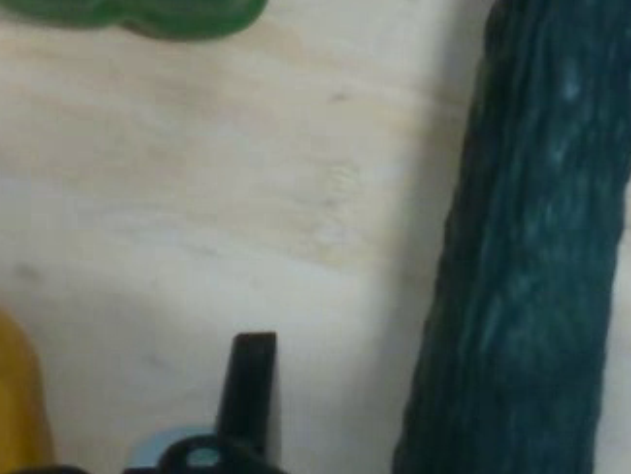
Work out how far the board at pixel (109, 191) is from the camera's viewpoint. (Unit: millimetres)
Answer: Approximately 253mm.
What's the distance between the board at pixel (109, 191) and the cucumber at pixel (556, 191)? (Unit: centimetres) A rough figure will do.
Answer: Straight line: 9cm.
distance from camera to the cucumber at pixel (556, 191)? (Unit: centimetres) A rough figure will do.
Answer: About 22cm from the camera.
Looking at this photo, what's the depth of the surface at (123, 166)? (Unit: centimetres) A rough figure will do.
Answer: Its depth is about 25cm.
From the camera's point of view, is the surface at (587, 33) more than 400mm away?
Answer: no
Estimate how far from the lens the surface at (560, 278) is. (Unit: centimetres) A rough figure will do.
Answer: I'd say 22cm.
